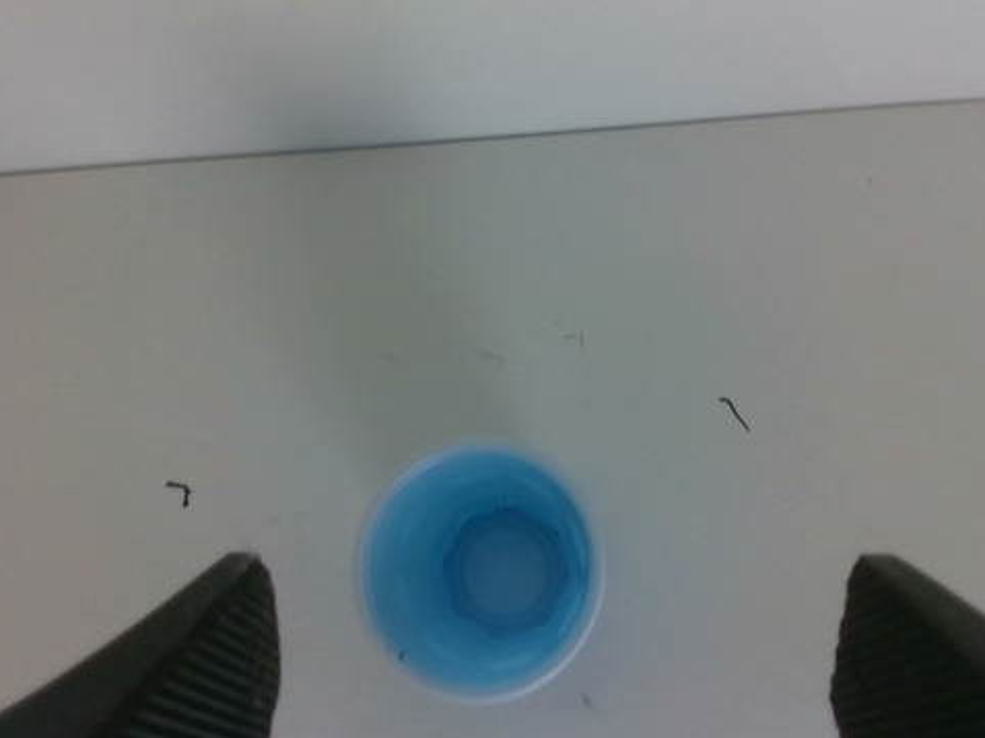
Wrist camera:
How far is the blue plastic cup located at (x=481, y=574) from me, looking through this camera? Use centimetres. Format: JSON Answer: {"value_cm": 34.9}
